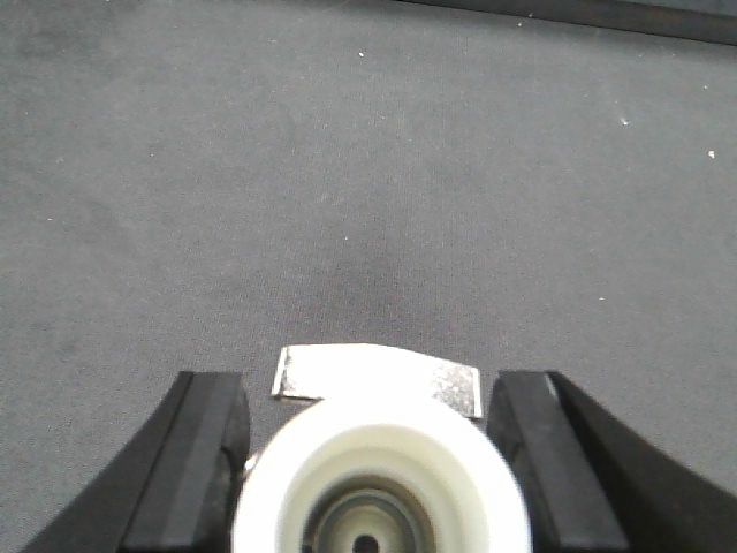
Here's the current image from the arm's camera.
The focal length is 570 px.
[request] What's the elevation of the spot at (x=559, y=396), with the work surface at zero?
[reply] 337 mm
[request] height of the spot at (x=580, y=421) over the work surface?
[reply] 342 mm
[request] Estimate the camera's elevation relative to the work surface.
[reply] 431 mm
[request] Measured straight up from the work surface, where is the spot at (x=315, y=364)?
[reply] 291 mm
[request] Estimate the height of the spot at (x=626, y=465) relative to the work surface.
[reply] 352 mm
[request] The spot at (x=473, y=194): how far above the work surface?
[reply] 0 mm
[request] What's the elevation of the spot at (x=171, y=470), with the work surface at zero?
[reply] 342 mm
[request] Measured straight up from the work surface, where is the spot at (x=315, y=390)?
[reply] 294 mm
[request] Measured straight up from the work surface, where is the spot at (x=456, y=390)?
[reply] 303 mm
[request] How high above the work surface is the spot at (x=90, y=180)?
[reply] 0 mm
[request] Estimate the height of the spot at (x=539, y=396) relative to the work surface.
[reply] 337 mm
